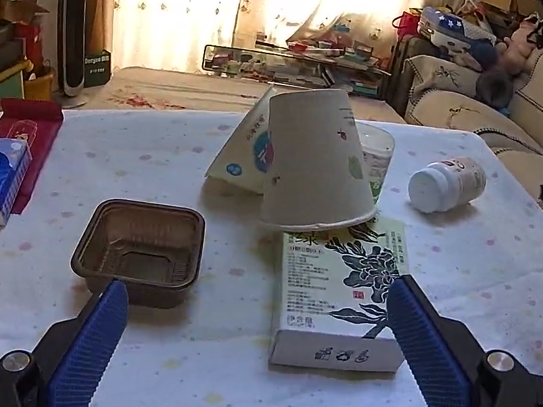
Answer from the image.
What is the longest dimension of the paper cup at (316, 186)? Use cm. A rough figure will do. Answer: About 9 centimeters
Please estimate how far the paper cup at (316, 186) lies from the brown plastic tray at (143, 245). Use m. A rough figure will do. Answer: About 0.12 meters
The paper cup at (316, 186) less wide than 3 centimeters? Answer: No
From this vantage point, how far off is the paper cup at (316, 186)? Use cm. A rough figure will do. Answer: About 23 centimeters
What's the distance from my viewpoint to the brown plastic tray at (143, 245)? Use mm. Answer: About 242 millimeters
